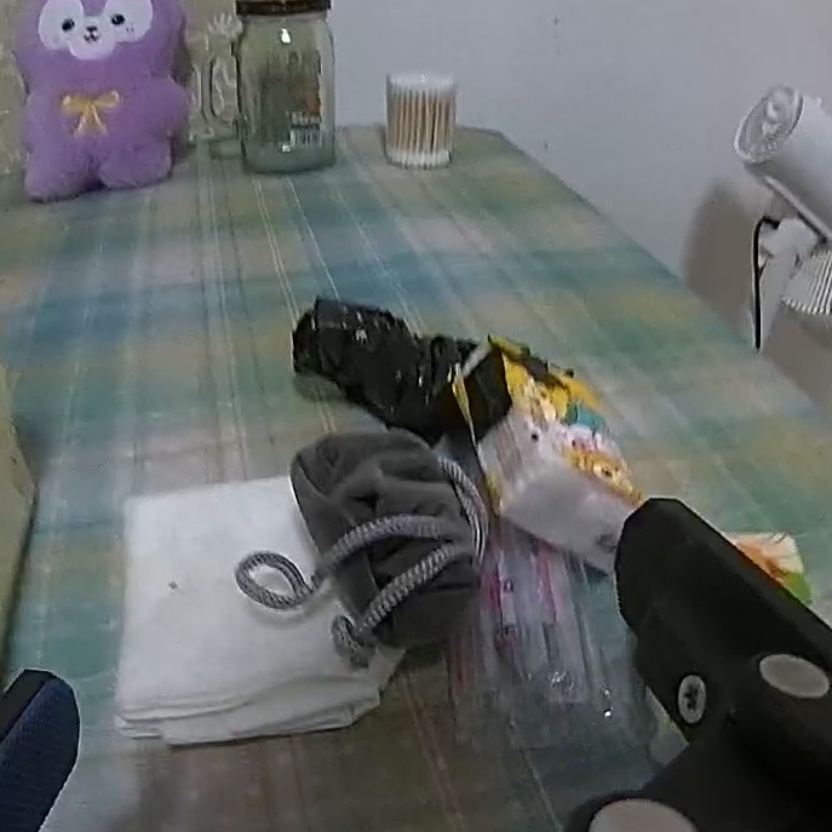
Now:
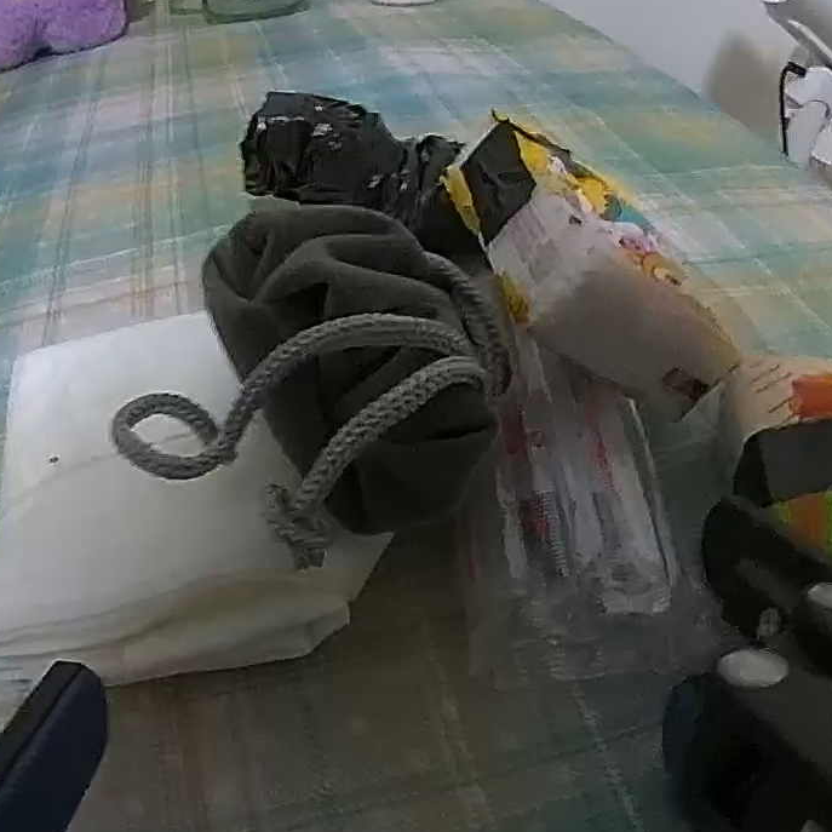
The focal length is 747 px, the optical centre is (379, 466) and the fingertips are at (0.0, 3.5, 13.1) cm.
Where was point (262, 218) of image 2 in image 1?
[336, 439]
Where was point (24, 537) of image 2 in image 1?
[151, 638]
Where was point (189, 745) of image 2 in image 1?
[266, 782]
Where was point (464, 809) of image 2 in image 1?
[451, 828]
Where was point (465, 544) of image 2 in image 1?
[457, 655]
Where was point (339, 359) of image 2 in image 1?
[385, 540]
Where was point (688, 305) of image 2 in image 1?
[616, 494]
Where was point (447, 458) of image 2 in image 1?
[447, 602]
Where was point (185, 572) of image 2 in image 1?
[272, 669]
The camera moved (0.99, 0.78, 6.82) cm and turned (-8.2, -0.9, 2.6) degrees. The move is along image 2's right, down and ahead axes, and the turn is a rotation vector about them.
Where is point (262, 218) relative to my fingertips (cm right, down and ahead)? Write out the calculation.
Same point in image 1: (336, 439)
Lens distortion: too large to triangulate
Depth by eye ≈ 11.7 cm
Right of the camera ≈ -1.9 cm
Down from the camera ≈ -4.1 cm
From the fingertips = (right, down, depth) − fingertips = (-1.9, -4.1, 11.7) − (0.0, 3.5, 13.1) = (-1.9, -7.6, -1.4) cm
Between the fingers? no
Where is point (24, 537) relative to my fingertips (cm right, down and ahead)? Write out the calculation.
Same point in image 1: (151, 638)
Lens distortion: too large to triangulate
Depth by eye ≈ 12.4 cm
Right of the camera ≈ -6.4 cm
Down from the camera ≈ 1.3 cm
From the fingertips = (right, down, depth) − fingertips = (-6.4, 1.3, 12.4) − (0.0, 3.5, 13.1) = (-6.4, -2.2, -0.7) cm
Between the fingers? no
